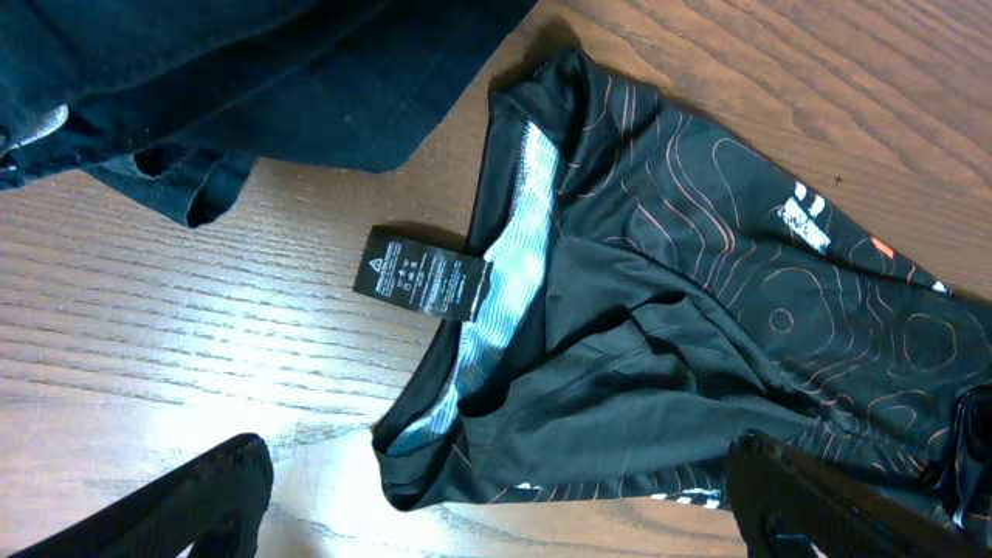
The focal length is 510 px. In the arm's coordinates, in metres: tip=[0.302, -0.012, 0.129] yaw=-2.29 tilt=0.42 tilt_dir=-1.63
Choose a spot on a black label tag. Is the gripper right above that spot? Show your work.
Black label tag: pixel (428, 279)
Where the gripper would land: (394, 297)
Offset right in the image ≈ 0.015 m
Offset up in the image ≈ 0.008 m
Image right, in the arm's axes = (cos(yaw), sin(yaw)) = (cos(-2.29), sin(-2.29)) = (-0.659, -0.752)
Image up, in the arm's axes = (-sin(yaw), cos(yaw)) = (0.752, -0.659)
Move = offset right × image right + offset up × image up = 0.015 × (-0.659, -0.752) + 0.008 × (0.752, -0.659) = (-0.004, -0.017) m
Target = tip + move = (0.302, -0.012) + (-0.004, -0.017) = (0.298, -0.029) m
Distance to move = √((-0.004)² + (-0.017)²) = 0.017 m
Lined up (within 0.02 m)? 0.017 < 0.02, so yes
